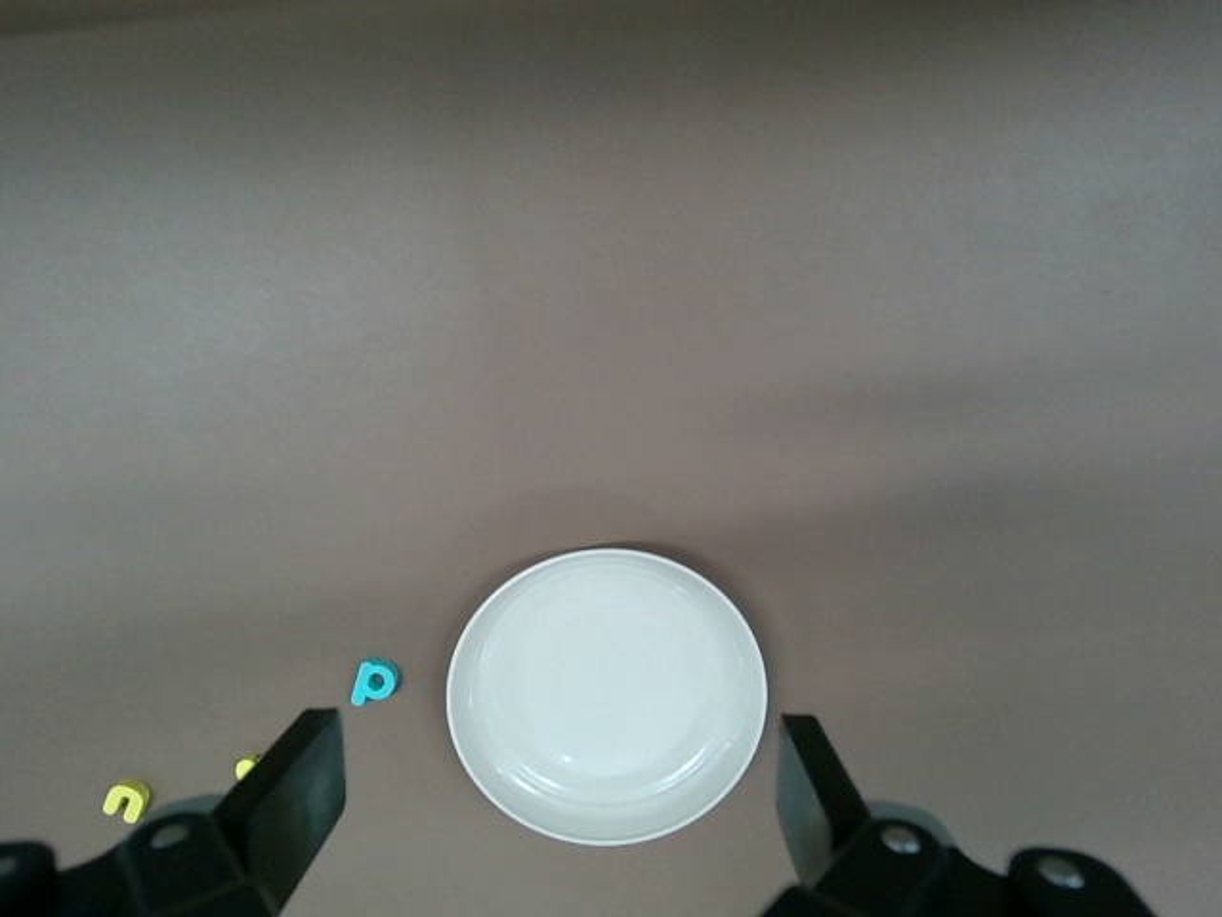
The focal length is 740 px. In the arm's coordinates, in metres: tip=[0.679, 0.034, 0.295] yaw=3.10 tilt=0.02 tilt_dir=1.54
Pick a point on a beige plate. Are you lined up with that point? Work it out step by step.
Beige plate: at (610, 692)
Spot straight below the gripper: (593, 491)
Error right in the image ≈ 0.007 m
Error up in the image ≈ -0.132 m
Image right, in the arm's axes = (cos(yaw), sin(yaw)) = (cos(3.10), sin(3.10)) = (-0.999, 0.042)
Image up, in the arm's axes = (-sin(yaw), cos(yaw)) = (-0.042, -0.999)
Move = error right · image right + error up · image up = 0.007 · (-0.999, 0.042) + (-0.132) · (-0.042, -0.999) = (-0.001, 0.132) m
New position = tip + move = (0.679, 0.034) + (-0.001, 0.132) = (0.678, 0.166) m
Length of the move = √((-0.001)² + 0.132²) = 0.132 m
Lined up (within 0.02 m)? 0.132 ≥ 0.02, so no
